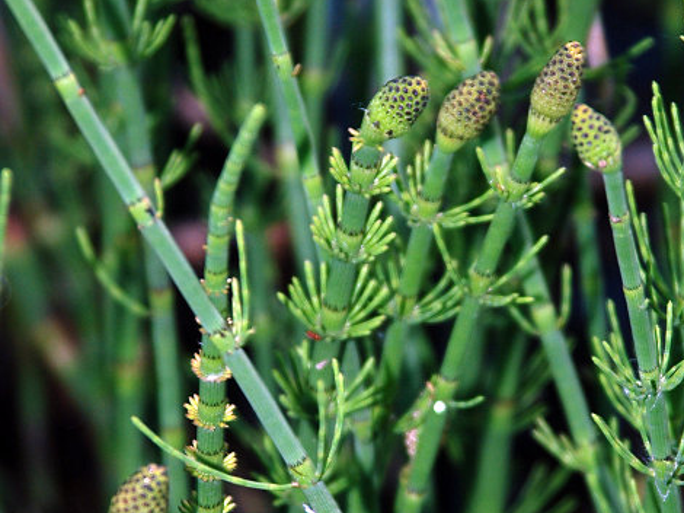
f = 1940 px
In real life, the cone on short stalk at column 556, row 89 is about 0.7 inches long.
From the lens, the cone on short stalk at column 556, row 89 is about 13.9 inches away.
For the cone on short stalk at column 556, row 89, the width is 0.3 inches.
